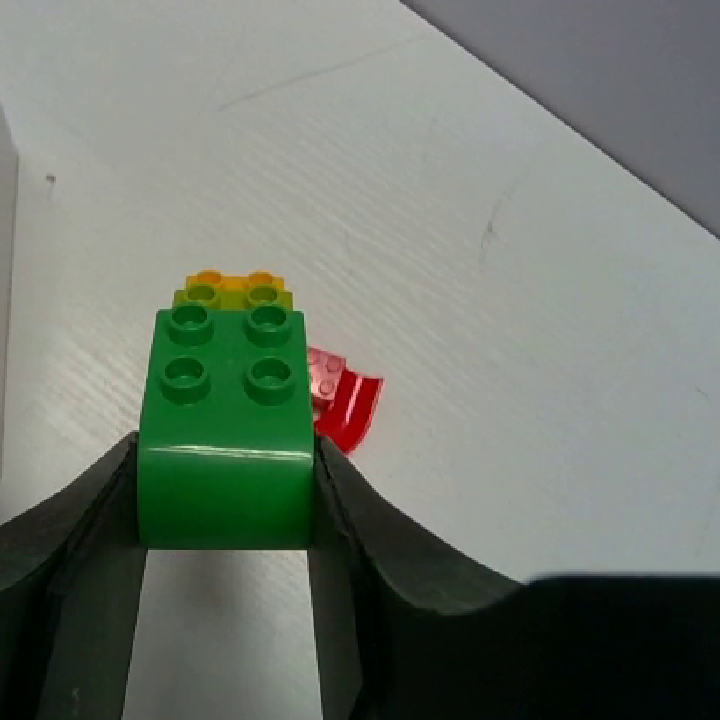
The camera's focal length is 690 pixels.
The real width of the green brick @ x=225, y=443 is roughly 1.2 inches.
The distance from the camera to the green brick @ x=225, y=443 is 4.8 inches.
